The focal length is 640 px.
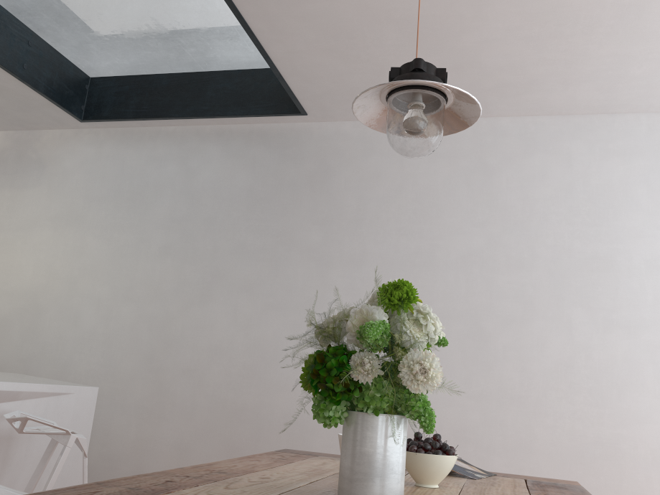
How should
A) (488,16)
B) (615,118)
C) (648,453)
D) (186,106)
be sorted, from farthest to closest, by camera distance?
1. (186,106)
2. (615,118)
3. (648,453)
4. (488,16)

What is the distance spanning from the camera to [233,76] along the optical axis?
3.87 metres

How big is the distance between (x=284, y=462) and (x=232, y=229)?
2130 millimetres

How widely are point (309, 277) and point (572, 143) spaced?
160cm

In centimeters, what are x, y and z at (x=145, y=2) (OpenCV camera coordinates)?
(-95, -126, 327)

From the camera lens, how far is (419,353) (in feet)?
3.89

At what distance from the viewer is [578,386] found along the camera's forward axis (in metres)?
3.09

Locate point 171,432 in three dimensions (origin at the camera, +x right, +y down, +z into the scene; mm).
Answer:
(-882, 1027, 3568)

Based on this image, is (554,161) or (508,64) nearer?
(508,64)

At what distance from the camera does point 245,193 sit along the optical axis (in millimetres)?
3810

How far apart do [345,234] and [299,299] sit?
45 cm

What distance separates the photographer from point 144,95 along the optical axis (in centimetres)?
401

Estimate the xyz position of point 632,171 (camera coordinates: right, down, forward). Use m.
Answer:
(1.56, -0.39, 3.26)

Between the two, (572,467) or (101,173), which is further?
(101,173)

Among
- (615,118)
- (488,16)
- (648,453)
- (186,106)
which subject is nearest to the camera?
(488,16)

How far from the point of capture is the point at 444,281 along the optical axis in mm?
3377

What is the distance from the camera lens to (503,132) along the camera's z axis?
137 inches

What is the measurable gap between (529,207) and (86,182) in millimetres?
2749

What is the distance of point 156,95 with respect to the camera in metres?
3.98

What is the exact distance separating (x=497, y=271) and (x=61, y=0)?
8.80ft

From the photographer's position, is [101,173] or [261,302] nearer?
[261,302]

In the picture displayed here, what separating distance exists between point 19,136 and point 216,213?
1.63m

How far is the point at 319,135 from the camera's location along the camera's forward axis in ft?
12.4
